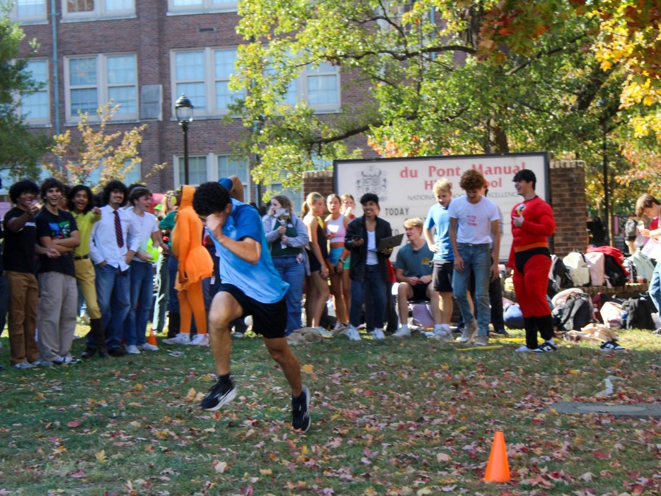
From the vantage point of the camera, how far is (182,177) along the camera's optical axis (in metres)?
35.7

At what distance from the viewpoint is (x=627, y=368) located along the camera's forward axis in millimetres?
10616

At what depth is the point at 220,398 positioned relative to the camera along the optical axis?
7.27 m

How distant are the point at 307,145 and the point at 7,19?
297 inches

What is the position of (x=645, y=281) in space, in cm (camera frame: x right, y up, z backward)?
(542, -57, -1735)

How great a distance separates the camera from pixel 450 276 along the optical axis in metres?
13.1

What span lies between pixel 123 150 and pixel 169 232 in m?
20.7

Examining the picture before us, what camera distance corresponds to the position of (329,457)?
6.80 meters

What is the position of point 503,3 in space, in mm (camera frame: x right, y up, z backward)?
(1541, 2171, -8945)

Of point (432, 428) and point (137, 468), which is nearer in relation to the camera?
point (137, 468)

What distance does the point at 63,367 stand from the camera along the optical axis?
34.6 feet

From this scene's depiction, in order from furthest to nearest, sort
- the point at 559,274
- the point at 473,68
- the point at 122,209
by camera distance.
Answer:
the point at 473,68 → the point at 559,274 → the point at 122,209

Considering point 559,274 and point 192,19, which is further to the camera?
point 192,19

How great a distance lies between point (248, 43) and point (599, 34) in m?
16.2

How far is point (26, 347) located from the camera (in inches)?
423

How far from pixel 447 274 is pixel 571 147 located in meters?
10.7

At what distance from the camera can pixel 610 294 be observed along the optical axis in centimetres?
1666

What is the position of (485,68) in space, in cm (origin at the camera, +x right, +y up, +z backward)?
(328, 380, -2131)

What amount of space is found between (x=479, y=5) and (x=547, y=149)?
355 cm

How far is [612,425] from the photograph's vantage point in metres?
7.82

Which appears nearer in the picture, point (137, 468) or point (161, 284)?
point (137, 468)

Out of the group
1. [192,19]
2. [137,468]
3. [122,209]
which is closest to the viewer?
[137,468]

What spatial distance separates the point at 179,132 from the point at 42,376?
2595 centimetres
